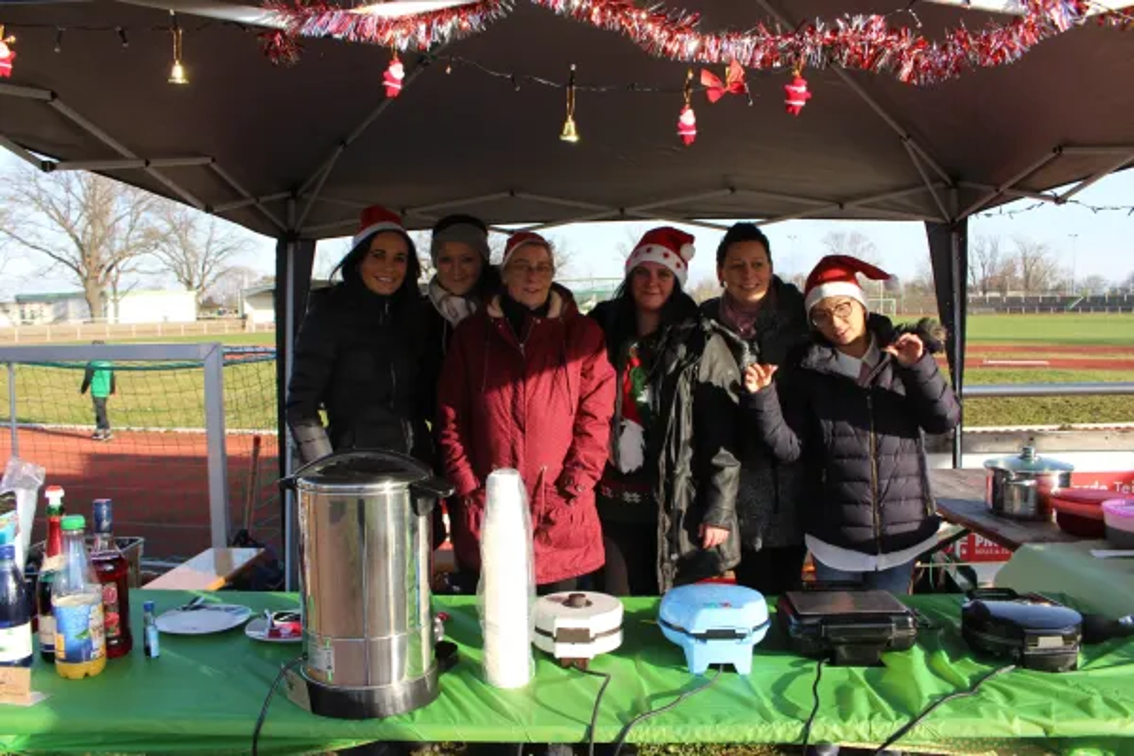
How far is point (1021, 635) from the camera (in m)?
1.387
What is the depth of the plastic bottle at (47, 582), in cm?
143.9
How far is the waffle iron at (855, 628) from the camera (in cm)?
139.5
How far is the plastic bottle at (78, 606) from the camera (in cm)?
137.2
